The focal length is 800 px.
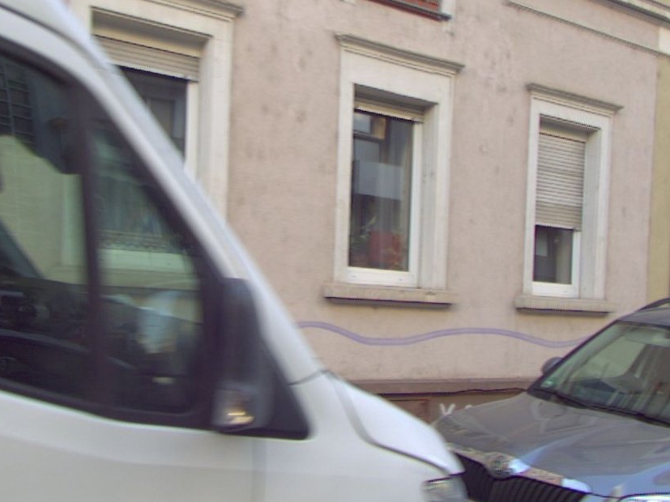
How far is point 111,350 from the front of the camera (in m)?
1.58

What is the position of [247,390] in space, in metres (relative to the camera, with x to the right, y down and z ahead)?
(-0.19, 0.28, 1.66)

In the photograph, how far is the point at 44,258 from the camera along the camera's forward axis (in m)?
1.53

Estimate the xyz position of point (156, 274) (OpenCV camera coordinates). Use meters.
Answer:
(-0.40, 0.05, 1.74)

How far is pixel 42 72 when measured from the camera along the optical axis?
1515 millimetres

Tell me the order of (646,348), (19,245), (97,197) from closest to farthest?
(19,245) < (97,197) < (646,348)

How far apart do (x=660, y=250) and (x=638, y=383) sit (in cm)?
515

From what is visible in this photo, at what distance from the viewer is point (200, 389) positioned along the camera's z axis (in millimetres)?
1698

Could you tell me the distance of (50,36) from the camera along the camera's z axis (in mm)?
1607

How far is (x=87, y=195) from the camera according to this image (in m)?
1.52

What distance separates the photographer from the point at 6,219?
146 centimetres

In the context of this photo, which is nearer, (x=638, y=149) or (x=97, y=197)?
(x=97, y=197)

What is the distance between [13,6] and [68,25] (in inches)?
6.3

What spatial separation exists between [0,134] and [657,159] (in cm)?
977

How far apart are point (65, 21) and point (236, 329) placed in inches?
27.6

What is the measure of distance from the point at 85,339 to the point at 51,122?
16.3 inches

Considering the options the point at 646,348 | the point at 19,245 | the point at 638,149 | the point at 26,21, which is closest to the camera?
the point at 26,21

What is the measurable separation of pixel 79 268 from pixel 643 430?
315cm

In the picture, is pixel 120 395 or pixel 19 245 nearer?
pixel 19 245

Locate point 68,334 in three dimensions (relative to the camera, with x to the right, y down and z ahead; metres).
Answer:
(-0.53, 0.16, 1.52)

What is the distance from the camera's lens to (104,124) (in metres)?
1.58

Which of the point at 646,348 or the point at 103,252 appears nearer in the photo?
the point at 103,252

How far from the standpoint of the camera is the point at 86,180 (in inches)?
58.6
